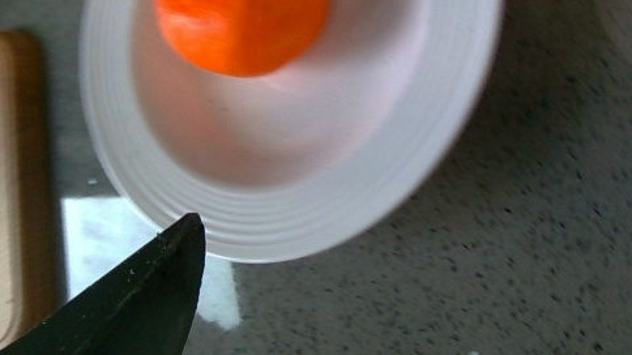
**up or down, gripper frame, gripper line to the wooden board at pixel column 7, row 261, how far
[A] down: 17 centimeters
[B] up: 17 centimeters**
[A] down: 17 centimeters

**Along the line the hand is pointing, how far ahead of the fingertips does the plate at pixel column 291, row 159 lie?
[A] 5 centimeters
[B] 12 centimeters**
[B] 12 centimeters

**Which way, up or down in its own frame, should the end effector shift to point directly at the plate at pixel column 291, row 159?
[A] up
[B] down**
[B] down

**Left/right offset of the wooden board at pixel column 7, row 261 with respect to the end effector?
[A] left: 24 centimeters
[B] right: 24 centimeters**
[A] left: 24 centimeters

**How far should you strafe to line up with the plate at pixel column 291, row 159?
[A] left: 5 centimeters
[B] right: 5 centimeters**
[A] left: 5 centimeters

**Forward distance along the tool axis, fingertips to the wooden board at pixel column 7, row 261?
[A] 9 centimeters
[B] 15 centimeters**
[B] 15 centimeters

